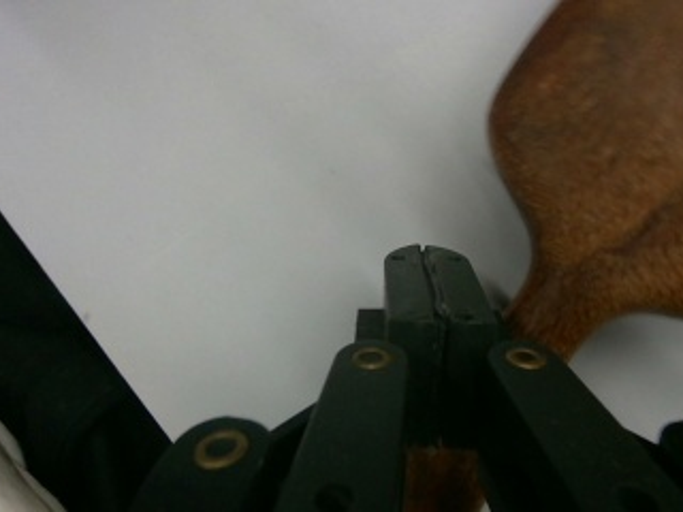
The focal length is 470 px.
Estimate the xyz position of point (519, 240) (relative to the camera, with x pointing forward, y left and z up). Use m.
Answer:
(0.126, -0.050, 0.004)

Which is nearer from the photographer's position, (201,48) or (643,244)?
(643,244)

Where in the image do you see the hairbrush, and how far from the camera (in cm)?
(669, 161), 7.1 cm

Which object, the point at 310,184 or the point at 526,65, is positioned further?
the point at 310,184

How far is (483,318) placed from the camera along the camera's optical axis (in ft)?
0.24

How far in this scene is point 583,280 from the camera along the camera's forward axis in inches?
2.94

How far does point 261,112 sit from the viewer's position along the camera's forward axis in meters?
0.14

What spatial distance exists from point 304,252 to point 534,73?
2.95 inches

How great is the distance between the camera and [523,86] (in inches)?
3.21

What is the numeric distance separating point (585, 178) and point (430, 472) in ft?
0.19

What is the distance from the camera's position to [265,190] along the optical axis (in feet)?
0.45

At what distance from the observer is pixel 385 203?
132mm

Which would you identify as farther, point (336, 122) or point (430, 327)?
point (336, 122)

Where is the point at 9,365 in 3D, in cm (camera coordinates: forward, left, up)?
(17.9, 11.9, -4.0)

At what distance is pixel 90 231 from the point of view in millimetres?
139

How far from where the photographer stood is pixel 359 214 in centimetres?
13.2

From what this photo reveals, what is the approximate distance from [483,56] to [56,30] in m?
0.14

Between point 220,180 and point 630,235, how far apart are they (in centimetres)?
10.8
